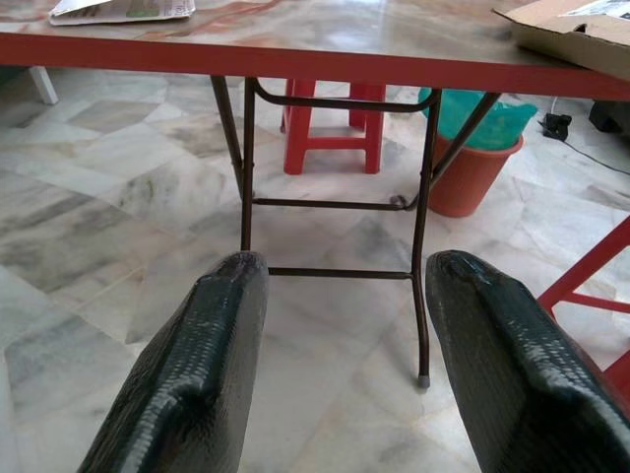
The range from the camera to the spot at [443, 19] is 30.1 cm.
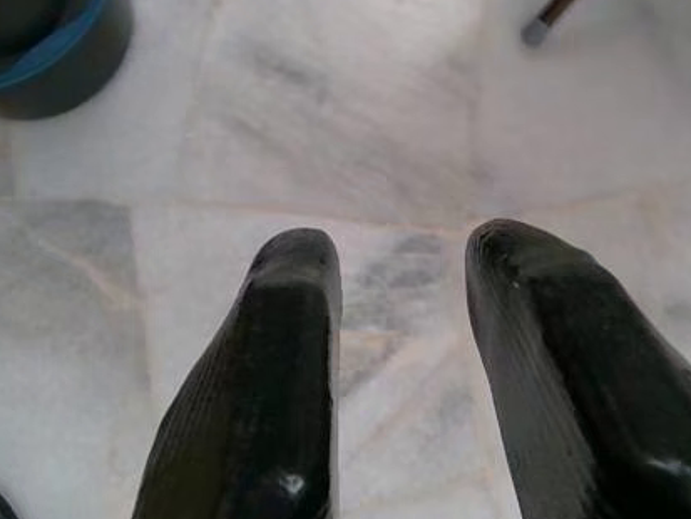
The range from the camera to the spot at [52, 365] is 68.6 cm.
